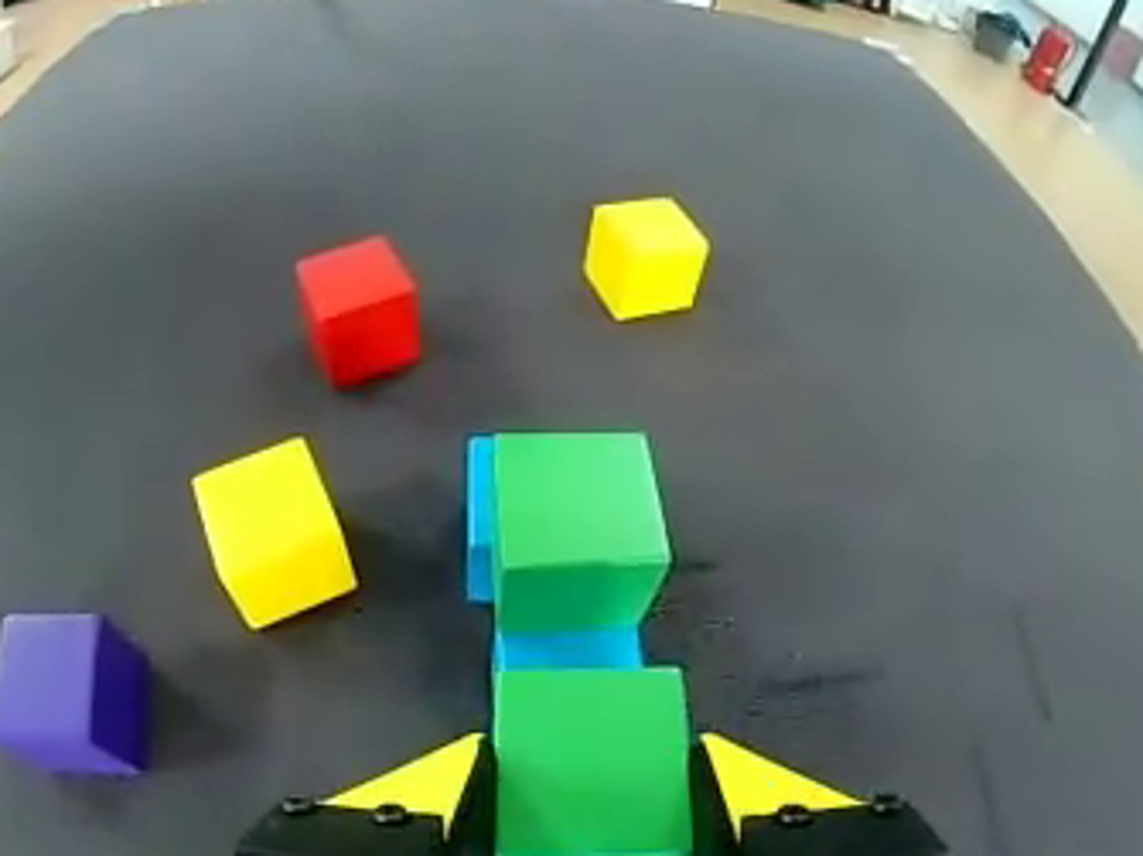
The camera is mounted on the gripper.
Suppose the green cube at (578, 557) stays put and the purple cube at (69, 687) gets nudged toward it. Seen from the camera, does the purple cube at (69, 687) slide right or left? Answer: right
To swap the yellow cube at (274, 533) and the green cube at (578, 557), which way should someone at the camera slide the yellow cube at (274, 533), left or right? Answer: right
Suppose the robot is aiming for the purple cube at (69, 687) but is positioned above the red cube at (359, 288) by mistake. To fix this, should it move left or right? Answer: left
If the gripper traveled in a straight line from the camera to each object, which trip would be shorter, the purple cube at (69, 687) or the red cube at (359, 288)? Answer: the purple cube
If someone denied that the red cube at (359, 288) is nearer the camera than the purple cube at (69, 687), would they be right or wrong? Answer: right
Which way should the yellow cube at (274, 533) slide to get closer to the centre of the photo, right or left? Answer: right
